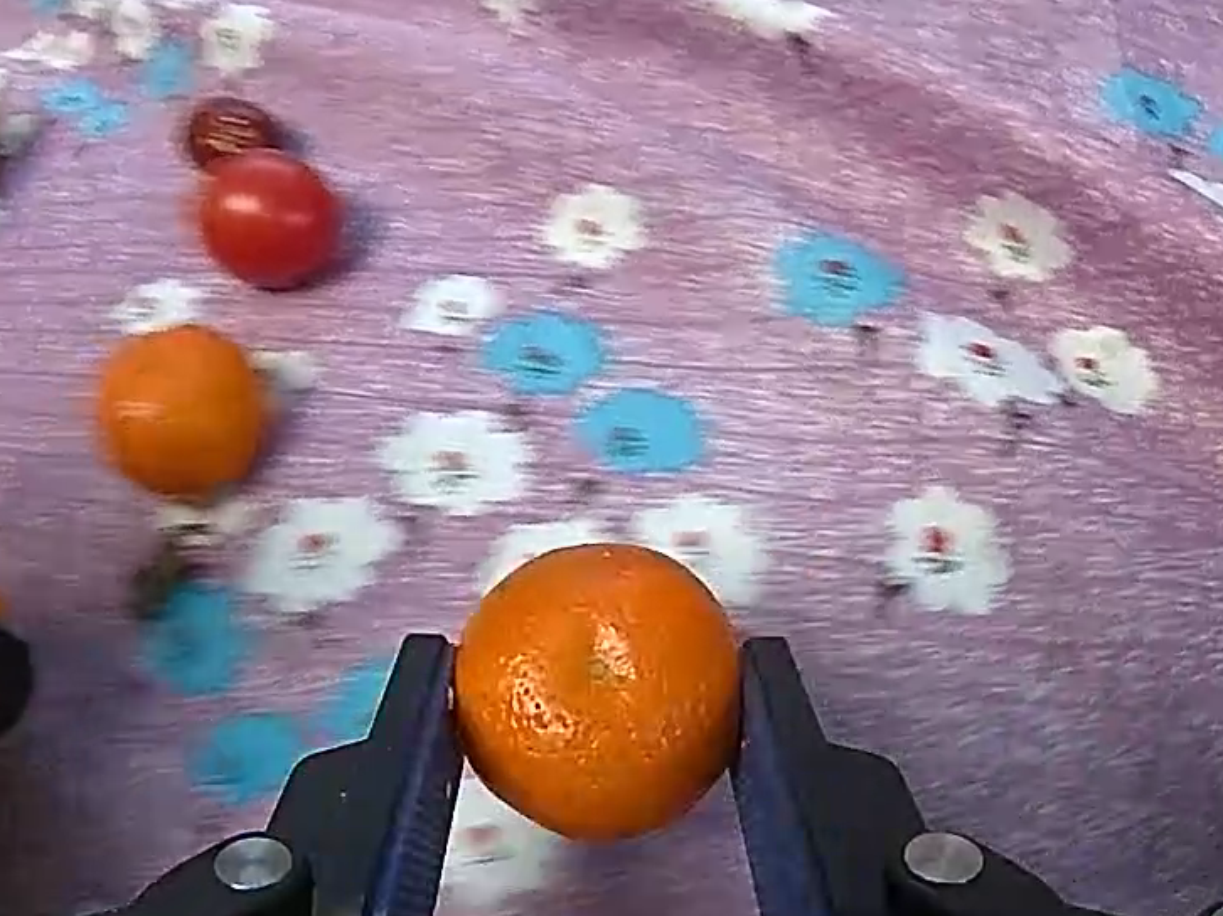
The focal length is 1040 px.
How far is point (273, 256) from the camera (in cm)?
20.6
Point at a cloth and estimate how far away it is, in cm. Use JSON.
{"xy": [1201, 238], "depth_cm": 14.8}
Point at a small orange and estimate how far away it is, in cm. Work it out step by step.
Location: (603, 655)
Edge pixels: (596, 544), (596, 839)
Size in pixels = 839 - 544 = 295 px
Actual size ≈ 3.2 cm
Depth = focal length × actual size / size in pixels = 1040 × 3.2 / 295 = 11.3 cm
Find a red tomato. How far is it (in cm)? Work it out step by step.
Location: (267, 216)
Edge pixels: (271, 150), (271, 288)
Size in pixels = 288 - 150 = 138 px
Actual size ≈ 2.9 cm
Depth = focal length × actual size / size in pixels = 1040 × 2.9 / 138 = 21.9 cm
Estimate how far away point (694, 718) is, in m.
0.10
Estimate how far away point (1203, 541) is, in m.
0.14
